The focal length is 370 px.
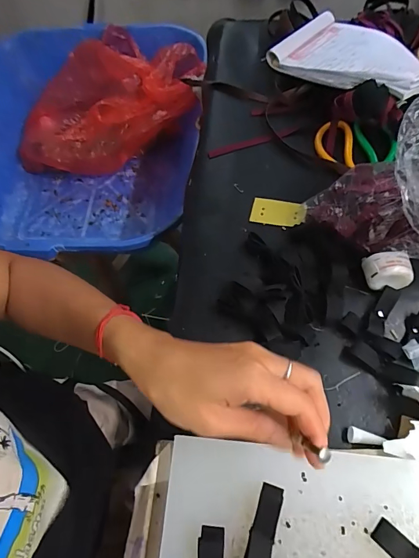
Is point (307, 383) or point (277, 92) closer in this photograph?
point (307, 383)

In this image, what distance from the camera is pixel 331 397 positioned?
1.210ft

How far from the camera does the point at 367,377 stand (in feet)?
1.236

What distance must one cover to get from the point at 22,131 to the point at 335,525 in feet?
3.228

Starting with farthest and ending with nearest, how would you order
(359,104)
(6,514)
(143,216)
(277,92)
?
1. (143,216)
2. (277,92)
3. (359,104)
4. (6,514)

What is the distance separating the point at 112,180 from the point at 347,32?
0.557 m

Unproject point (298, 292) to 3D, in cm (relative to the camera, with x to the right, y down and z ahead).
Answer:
(9.2, 1.4, 38.8)

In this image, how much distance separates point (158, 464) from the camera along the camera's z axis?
33.0cm

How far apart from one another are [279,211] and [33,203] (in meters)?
0.635

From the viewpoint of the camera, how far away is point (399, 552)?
0.268 meters

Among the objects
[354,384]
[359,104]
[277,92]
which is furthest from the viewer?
[277,92]

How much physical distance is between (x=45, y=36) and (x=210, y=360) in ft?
3.271

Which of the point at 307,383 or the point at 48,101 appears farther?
the point at 48,101

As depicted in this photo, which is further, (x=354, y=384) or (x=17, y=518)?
(x=354, y=384)

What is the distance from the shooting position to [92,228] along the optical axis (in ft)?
2.685

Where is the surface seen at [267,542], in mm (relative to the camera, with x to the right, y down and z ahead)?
(43, 194, 274)

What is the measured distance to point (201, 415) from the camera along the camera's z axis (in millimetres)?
230

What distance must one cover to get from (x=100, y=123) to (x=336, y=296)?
0.657 m

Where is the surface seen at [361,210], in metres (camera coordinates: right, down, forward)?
(0.154, -0.069, 0.379)

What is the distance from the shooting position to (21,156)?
882 millimetres

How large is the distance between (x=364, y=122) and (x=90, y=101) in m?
0.648

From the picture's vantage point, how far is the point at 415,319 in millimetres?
384

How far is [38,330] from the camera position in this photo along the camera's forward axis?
34.0 centimetres
